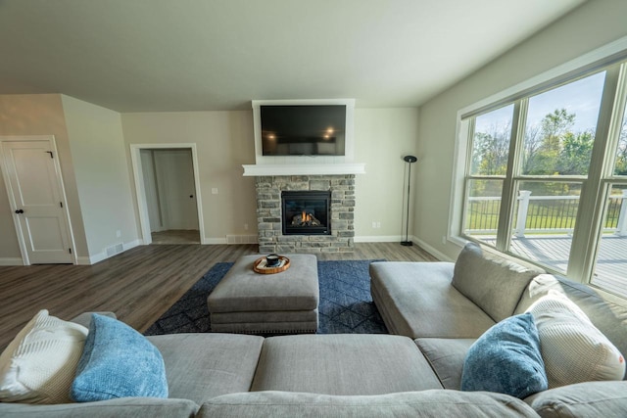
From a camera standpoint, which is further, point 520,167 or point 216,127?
point 216,127

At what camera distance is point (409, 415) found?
515mm

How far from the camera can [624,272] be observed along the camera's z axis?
1.54 meters

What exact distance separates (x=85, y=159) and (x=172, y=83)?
2.04 metres

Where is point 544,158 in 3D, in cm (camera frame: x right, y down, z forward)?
(219, -48, 205)

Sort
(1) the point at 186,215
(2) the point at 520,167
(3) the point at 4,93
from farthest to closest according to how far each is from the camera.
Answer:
(1) the point at 186,215 → (3) the point at 4,93 → (2) the point at 520,167

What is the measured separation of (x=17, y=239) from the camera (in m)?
3.39

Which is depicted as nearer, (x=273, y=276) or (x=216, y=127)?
(x=273, y=276)

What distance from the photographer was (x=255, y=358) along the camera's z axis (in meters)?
1.14

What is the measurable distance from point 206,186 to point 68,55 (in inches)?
93.2

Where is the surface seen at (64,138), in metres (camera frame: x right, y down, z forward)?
(-3.69, -1.04, 3.20)

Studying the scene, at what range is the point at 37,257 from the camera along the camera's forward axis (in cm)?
345

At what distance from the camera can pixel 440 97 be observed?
345cm

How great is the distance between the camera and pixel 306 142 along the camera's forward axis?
372cm

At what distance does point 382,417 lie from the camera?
0.51 meters

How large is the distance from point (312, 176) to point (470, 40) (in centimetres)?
253

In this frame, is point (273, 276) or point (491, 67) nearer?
point (273, 276)

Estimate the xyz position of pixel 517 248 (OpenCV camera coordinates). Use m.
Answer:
(2.22, 0.43, 2.35)

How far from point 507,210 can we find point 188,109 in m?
5.03

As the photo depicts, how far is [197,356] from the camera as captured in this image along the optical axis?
43.1 inches

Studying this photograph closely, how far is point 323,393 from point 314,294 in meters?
0.87

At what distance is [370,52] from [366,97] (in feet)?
4.33

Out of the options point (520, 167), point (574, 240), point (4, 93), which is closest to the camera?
point (574, 240)
